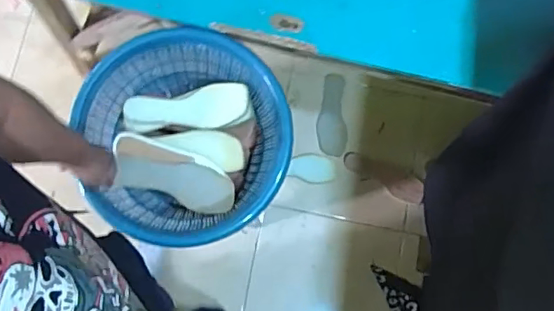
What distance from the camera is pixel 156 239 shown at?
933 millimetres

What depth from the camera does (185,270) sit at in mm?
1416

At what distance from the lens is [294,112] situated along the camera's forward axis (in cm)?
165.1

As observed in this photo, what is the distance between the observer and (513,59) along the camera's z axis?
942mm

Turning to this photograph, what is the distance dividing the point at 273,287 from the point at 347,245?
0.800 feet

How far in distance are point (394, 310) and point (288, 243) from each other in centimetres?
34.9

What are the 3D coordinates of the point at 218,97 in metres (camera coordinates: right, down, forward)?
(-0.116, -0.115, 1.055)

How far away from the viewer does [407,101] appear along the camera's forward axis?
162.4 centimetres

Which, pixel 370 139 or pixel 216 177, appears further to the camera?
pixel 370 139

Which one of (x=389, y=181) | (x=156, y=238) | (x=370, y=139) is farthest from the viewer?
(x=370, y=139)

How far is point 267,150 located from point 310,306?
2.033ft

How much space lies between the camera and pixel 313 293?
4.987ft

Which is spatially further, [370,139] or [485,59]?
[370,139]

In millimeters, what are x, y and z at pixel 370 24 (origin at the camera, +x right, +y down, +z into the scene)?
(176, -245, 997)

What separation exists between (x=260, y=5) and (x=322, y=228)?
769 mm

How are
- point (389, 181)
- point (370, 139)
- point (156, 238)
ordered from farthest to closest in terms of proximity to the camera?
point (370, 139)
point (389, 181)
point (156, 238)

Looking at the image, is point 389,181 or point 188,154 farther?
point 389,181

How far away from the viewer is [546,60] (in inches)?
35.05

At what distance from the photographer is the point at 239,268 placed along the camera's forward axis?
1519 mm

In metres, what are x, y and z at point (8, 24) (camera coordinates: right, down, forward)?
(-0.827, -0.405, 1.617)

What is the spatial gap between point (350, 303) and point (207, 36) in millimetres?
895

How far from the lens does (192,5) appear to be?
0.991 metres

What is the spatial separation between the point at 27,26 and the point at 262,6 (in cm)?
97.2
